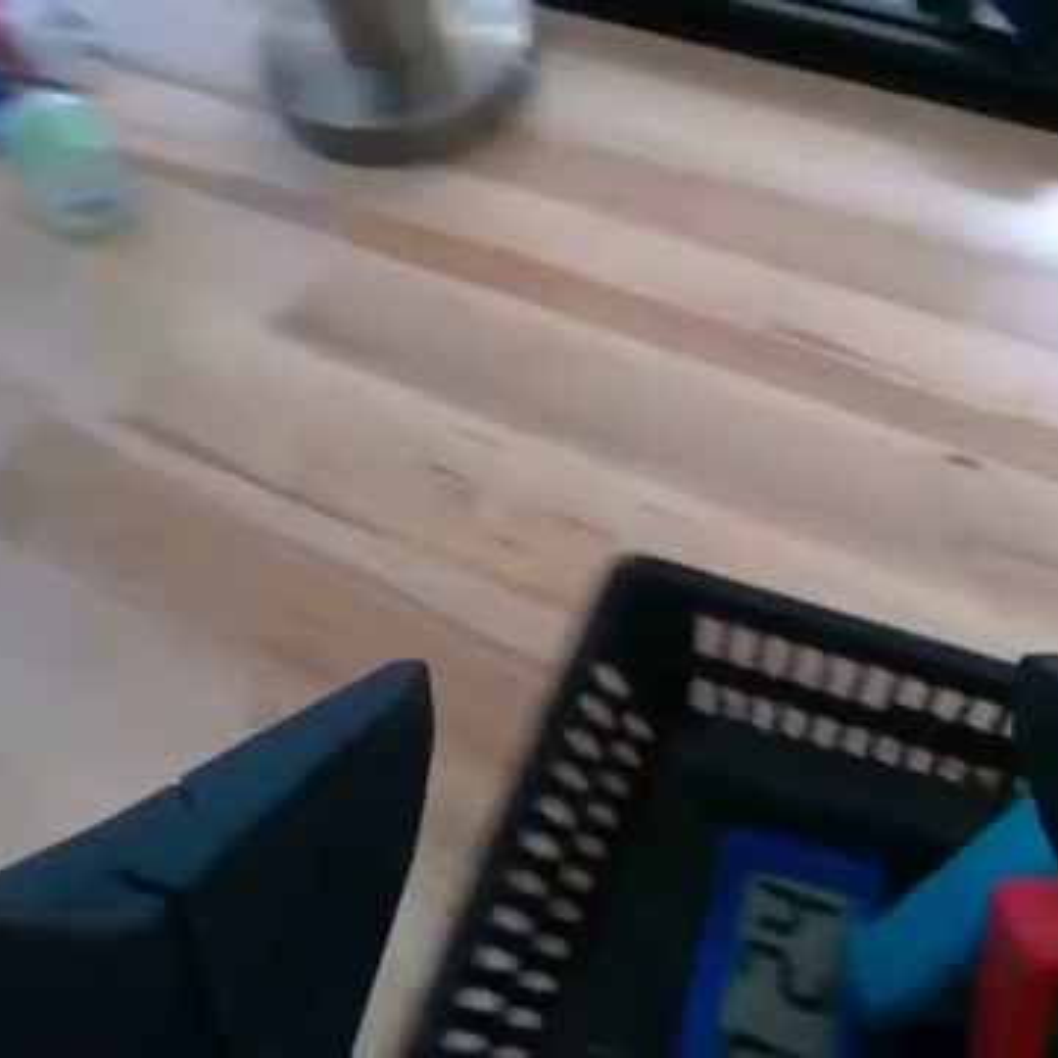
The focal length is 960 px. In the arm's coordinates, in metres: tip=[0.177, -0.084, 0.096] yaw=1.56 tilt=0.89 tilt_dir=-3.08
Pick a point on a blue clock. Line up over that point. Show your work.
Blue clock: at (768, 1012)
Going straight down, the gripper lands at: (746, 862)
Error right in the image: about 0.003 m
Error up in the image: about -0.028 m
Image right, in the arm's axes = (cos(yaw), sin(yaw)) = (cos(1.56), sin(1.56)) = (0.011, 1.000)
Image up, in the arm's axes = (-sin(yaw), cos(yaw)) = (-1.000, 0.011)
Move = error right * image right + error up * image up = 0.003 * (0.011, 1.000) + (-0.028) * (-1.000, 0.011) = (0.028, 0.003) m
Goal = tip + move = (0.177, -0.084) + (0.028, 0.003) = (0.205, -0.081) m
Distance to move = sqrt(0.028^2 + 0.003^2) = 0.028 m
Lined up before moving (within 0.02 m)? 0.028 >= 0.02, so no
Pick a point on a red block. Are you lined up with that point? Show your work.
Red block: at (1041, 959)
Going straight down, the gripper lands at: (746, 862)
Error right in the image: about 0.042 m
Error up in the image: about -0.025 m
Image right, in the arm's axes = (cos(yaw), sin(yaw)) = (cos(1.56), sin(1.56)) = (0.011, 1.000)
Image up, in the arm's axes = (-sin(yaw), cos(yaw)) = (-1.000, 0.011)
Move = error right * image right + error up * image up = 0.042 * (0.011, 1.000) + (-0.025) * (-1.000, 0.011) = (0.025, 0.042) m
Goal = tip + move = (0.177, -0.084) + (0.025, 0.042) = (0.202, -0.042) m
Distance to move = sqrt(0.025^2 + 0.042^2) = 0.049 m
Lined up (within 0.02 m)? 0.049 >= 0.02, so no
